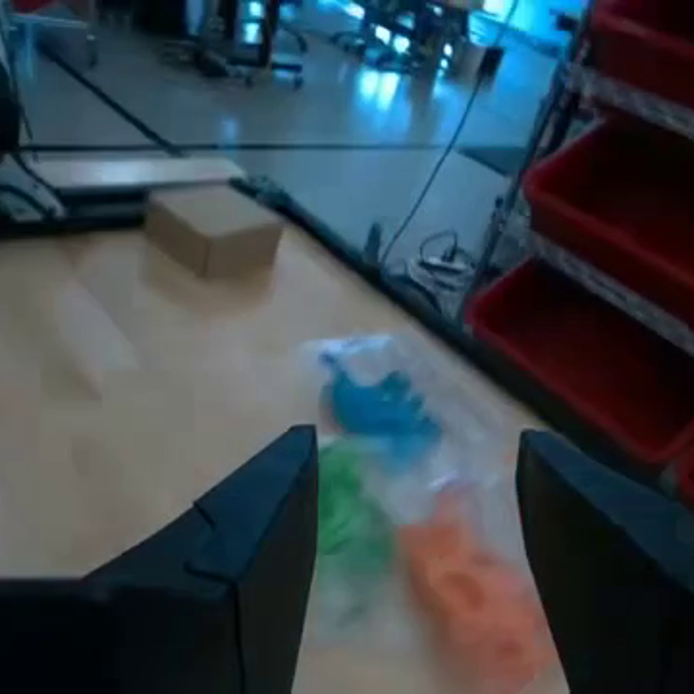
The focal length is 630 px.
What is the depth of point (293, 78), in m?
4.85
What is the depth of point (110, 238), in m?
0.67
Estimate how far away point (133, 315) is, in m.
0.57
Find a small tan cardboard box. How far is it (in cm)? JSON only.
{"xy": [214, 230], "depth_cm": 63.8}
